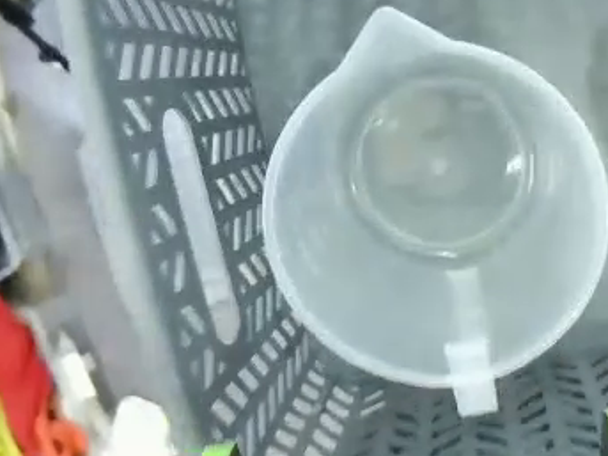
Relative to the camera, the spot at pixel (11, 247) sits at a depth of 128 cm.
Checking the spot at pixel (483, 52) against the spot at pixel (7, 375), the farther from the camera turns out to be the spot at pixel (7, 375).
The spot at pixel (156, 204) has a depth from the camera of 20 cm.
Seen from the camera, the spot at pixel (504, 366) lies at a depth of 17 cm.
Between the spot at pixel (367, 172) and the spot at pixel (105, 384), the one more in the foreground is the spot at pixel (367, 172).
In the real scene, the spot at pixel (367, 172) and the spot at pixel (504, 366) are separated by 13 cm, point to point.
